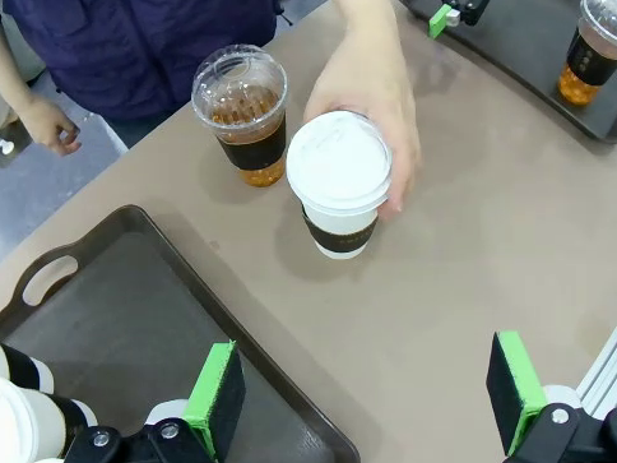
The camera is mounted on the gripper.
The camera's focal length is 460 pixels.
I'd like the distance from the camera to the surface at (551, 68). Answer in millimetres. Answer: 583
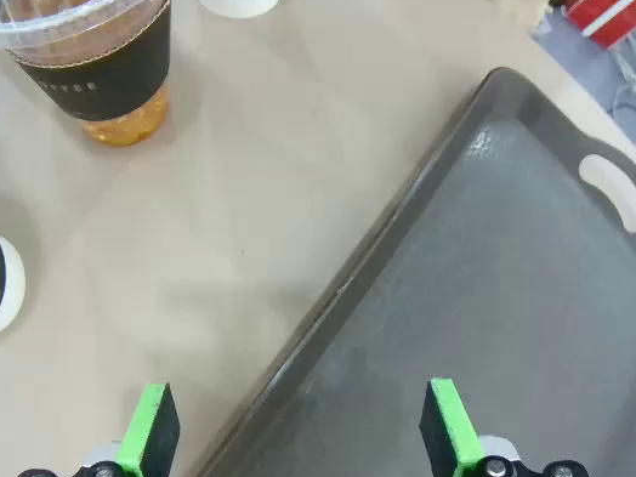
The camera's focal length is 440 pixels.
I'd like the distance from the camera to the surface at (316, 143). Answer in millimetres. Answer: 266
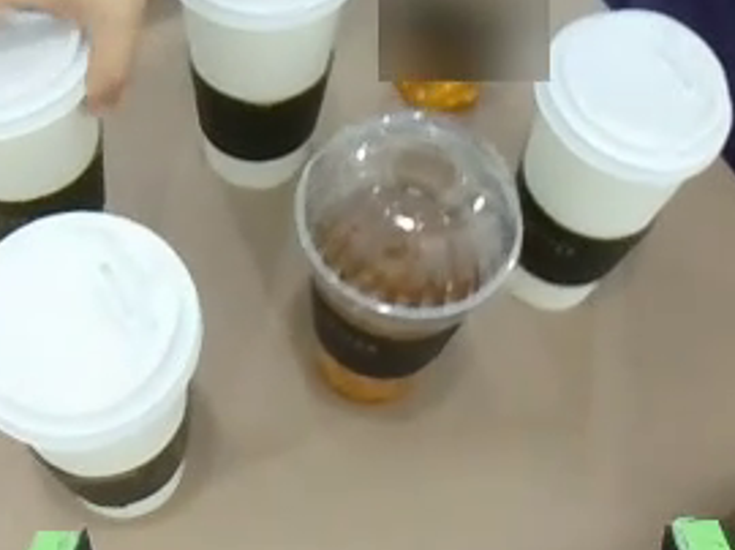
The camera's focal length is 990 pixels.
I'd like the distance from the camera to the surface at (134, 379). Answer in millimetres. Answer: 323
